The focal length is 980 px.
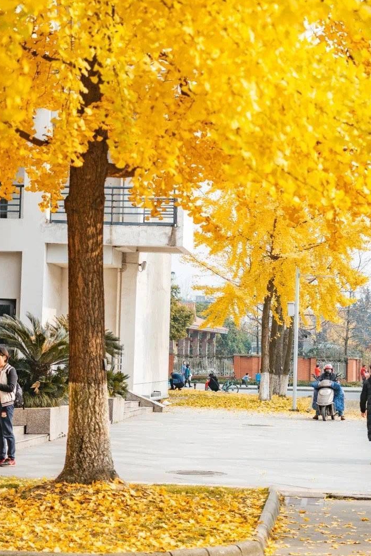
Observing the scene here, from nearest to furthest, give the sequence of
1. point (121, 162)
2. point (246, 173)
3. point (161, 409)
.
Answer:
point (246, 173) < point (121, 162) < point (161, 409)

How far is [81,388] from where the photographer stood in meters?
10.7

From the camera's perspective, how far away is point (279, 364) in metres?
43.7

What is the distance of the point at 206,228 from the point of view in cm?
1258

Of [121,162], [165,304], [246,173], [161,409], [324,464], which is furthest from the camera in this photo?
[165,304]

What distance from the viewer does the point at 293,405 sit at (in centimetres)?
3374

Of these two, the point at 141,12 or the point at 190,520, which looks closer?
the point at 141,12

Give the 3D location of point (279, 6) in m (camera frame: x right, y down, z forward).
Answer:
(0.45, -1.32, 4.70)

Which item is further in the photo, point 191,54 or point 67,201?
point 67,201

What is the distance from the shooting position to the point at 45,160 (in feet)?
35.1

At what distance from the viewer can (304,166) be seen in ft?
20.0

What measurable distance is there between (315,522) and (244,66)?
6465mm

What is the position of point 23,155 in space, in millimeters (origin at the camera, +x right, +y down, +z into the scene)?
(-1923, -1466, 11655)

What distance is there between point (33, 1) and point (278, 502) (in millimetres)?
7867

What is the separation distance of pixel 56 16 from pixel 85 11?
505 millimetres

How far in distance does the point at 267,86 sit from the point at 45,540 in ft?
15.2

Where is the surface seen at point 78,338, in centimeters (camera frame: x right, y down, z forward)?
(-118, 67, 1087)

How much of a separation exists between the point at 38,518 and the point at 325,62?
5.18 meters

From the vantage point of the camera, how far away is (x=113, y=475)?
10984mm

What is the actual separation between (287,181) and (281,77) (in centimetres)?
62

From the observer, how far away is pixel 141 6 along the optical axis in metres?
6.39

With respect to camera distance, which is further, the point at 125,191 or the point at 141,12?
the point at 125,191

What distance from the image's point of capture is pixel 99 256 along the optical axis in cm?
1099
